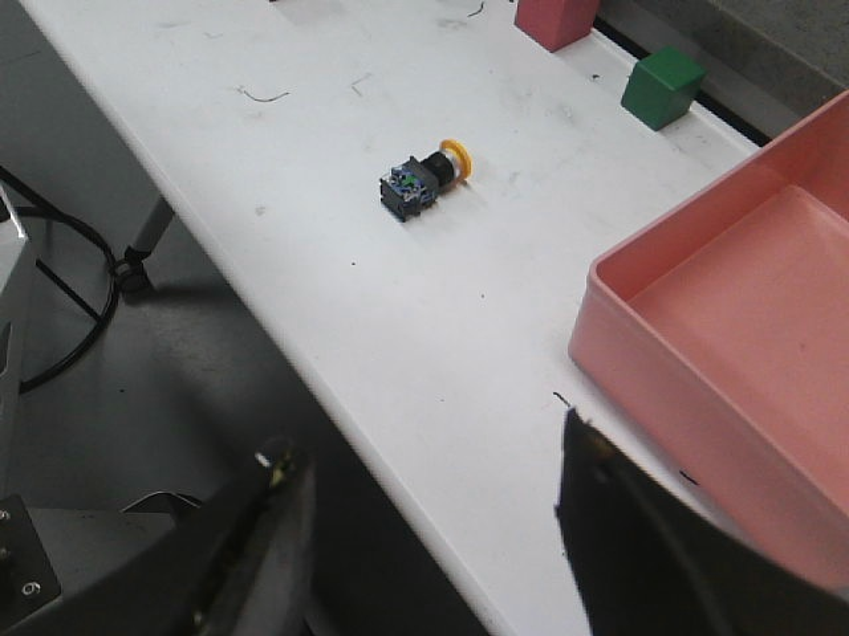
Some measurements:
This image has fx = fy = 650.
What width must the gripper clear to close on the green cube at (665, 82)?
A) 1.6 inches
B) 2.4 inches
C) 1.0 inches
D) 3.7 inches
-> B)
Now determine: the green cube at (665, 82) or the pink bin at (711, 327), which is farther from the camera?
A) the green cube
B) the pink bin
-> A)
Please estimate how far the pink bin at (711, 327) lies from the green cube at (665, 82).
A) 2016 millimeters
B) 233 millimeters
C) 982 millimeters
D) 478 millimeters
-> B)
